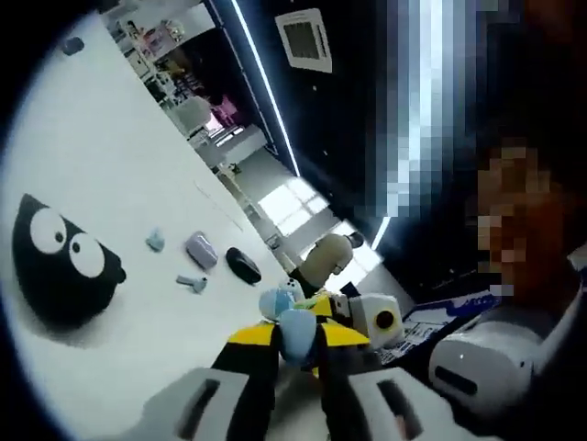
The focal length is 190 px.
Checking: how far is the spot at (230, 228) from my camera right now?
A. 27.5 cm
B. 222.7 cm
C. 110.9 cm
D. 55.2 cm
D
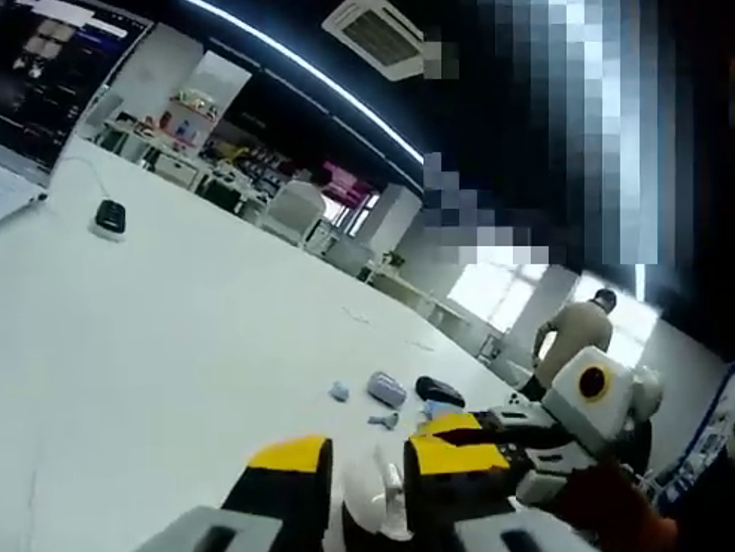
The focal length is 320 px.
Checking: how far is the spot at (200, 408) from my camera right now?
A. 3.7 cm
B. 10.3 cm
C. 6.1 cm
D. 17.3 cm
D
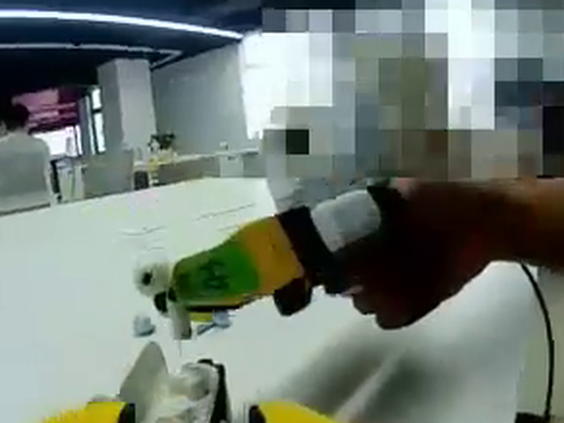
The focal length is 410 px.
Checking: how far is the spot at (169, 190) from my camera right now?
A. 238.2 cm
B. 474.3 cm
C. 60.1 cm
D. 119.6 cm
D
